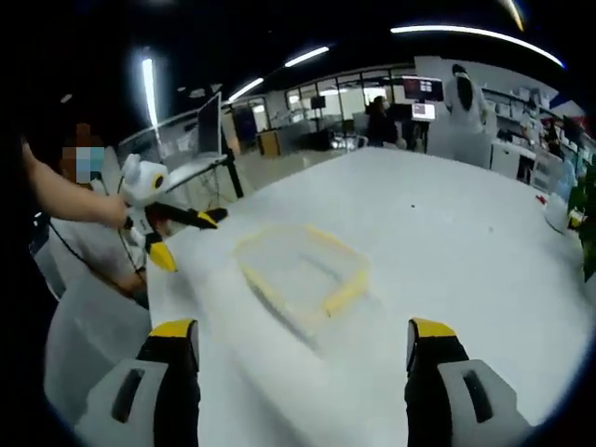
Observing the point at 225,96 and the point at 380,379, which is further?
the point at 225,96

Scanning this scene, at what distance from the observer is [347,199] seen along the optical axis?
511 millimetres

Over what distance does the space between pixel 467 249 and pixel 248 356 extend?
0.40m

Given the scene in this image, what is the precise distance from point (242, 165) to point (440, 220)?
4861 mm

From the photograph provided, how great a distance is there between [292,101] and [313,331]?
570.6cm

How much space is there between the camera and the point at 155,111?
10.786ft

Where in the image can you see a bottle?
[562, 200]

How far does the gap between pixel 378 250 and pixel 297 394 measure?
260 mm

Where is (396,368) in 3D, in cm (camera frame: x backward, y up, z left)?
(-15.8, -15.2, -10.4)

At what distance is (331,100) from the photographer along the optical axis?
437.7 cm

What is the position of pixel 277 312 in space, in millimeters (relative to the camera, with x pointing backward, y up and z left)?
(-259, -116, 33)

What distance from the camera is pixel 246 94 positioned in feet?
14.46

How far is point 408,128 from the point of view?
3.03m

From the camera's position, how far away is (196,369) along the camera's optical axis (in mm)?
70

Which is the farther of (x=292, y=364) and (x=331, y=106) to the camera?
(x=331, y=106)

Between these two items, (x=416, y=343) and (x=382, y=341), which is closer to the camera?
(x=416, y=343)

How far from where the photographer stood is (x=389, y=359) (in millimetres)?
170

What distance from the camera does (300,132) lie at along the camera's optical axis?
4.64 metres
